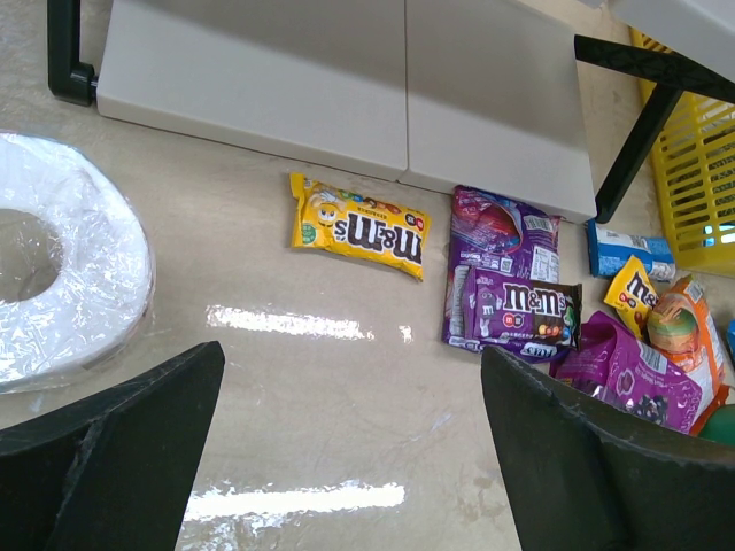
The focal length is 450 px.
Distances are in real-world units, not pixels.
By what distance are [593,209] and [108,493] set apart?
490 mm

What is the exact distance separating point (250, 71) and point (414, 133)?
141 millimetres

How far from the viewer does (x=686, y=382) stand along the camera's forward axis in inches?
16.70

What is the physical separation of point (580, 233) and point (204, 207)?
1.283 feet

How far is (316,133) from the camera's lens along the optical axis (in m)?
0.34

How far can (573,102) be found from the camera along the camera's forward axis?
496 millimetres

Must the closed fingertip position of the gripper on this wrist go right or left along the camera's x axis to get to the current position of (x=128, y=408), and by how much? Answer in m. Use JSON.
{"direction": "left", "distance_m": 0.042}

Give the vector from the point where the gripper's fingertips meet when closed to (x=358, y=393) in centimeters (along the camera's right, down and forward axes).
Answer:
(-0.4, 6.3, 19.7)

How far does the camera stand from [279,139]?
33.2 centimetres

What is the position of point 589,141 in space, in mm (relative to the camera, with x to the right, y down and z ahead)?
(260, -166, 537)

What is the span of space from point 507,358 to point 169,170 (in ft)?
0.93

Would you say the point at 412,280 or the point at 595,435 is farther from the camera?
the point at 412,280

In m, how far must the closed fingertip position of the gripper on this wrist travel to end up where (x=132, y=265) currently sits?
0.12

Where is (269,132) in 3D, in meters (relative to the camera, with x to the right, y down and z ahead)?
(-0.078, -0.108, 0.328)

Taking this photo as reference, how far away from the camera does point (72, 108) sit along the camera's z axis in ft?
0.97

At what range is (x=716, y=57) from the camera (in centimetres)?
24.0

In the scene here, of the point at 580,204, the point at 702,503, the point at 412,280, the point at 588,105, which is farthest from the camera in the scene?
the point at 588,105

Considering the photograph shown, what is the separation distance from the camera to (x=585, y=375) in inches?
15.22

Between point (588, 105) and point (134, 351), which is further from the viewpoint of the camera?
point (588, 105)

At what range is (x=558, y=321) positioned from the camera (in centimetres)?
40.0

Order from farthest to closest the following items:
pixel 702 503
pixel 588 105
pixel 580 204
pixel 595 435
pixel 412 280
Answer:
pixel 588 105, pixel 580 204, pixel 412 280, pixel 595 435, pixel 702 503

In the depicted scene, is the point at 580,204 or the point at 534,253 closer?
the point at 534,253

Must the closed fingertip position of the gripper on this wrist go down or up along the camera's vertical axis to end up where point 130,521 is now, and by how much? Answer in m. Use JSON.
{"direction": "down", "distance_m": 0.026}

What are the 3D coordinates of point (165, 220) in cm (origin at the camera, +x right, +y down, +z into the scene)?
(-14.5, -4.0, 30.9)

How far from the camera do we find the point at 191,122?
0.31 m

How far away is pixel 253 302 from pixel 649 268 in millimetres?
427
